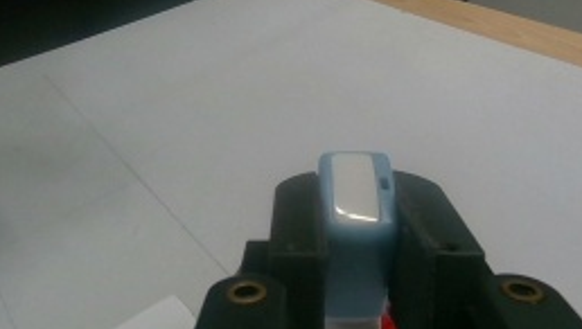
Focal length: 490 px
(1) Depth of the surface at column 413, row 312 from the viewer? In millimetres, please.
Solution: 78 mm
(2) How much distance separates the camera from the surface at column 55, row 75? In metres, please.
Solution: 0.438 m
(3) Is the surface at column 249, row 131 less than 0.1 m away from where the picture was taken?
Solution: No
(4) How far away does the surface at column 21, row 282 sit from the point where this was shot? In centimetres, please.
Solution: 25.2 cm
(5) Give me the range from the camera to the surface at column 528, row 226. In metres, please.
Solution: 0.242 m
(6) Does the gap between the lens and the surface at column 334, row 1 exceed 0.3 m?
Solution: Yes
